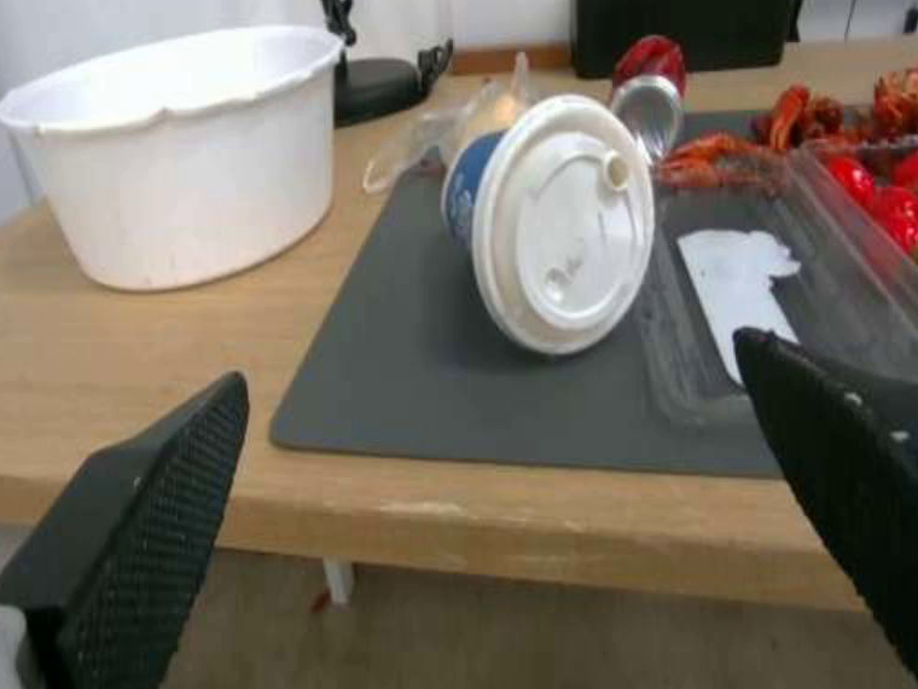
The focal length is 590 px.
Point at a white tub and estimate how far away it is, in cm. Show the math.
Position in the image: (179, 154)
Edge pixels: (47, 194), (331, 125)
Span in the image = sqrt((331 - 47)^2 + (194 - 125)^2) = 292 px
Actual span: about 18.5 cm
Depth = focal length * actual span / span in the image = 590 * 18.5 / 292 = 37.4 cm
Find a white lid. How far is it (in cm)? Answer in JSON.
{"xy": [565, 220], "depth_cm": 26.0}
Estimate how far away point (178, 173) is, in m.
0.349
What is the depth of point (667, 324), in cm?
29.0
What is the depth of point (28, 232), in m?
0.499
